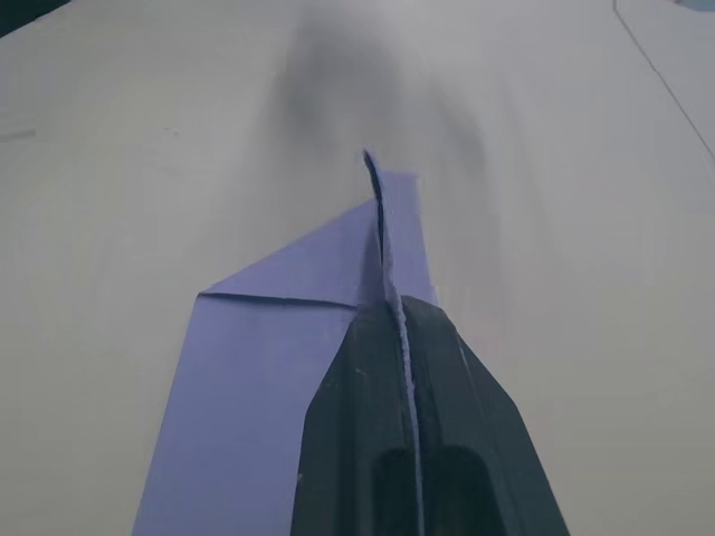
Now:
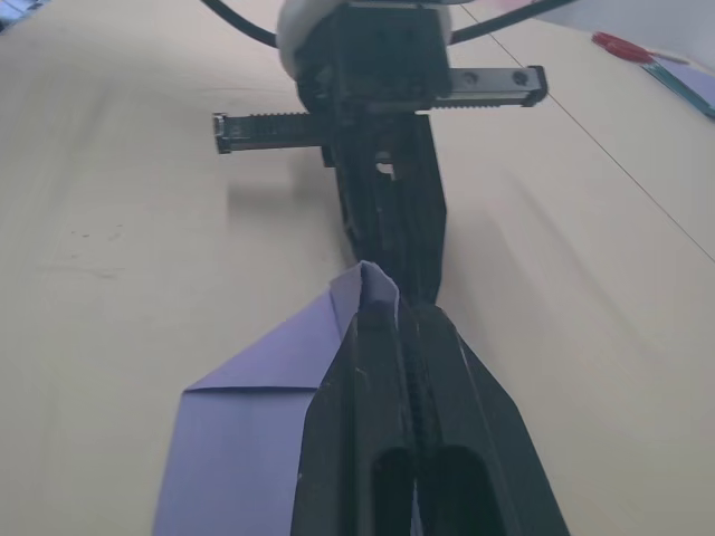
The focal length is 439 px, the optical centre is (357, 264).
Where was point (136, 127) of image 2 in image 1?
[213, 50]
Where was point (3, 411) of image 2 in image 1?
[41, 243]
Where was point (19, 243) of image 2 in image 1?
[89, 125]
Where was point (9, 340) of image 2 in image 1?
[60, 194]
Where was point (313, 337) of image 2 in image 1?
[309, 250]
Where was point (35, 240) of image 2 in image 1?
[102, 125]
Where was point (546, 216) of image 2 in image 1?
[604, 201]
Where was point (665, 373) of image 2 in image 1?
[688, 383]
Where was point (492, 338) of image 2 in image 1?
[493, 298]
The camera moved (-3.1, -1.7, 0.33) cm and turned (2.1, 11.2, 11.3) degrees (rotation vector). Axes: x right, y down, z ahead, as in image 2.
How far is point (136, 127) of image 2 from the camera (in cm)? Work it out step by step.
Same point in image 1: (213, 50)
Lens distortion: small
With the camera's turn undone = (213, 50) rotated by (-2.1, -11.2, -11.3) degrees = (71, 93)
Shift in x = 71 - 136 = -65 px
Pixels from centre = 71 - 357 = -286 px
Depth = (focal length · move right - pixels from centre · move ahead) / shift = (439 · (-3.1) - (-286) · 0.33) / (-65) = (-1360.9 - (-94.38)) / (-65) = -1266.52 / (-65) = 19.5 cm
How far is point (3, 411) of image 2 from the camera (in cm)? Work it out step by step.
Same point in image 1: (41, 243)
Lens distortion: small
With the camera's turn undone = (41, 243) rotated by (-2.1, -11.2, -11.3) degrees = (-109, 340)
Shift in x = -109 - 3 = -112 px
Pixels from centre = -109 - 357 = -466 px
Depth = (focal length · move right - pixels from centre · move ahead) / shift = (439 · (-3.1) - (-466) · 0.33) / (-112) = (-1360.9 - (-153.78)) / (-112) = -1207.12 / (-112) = 10.8 cm
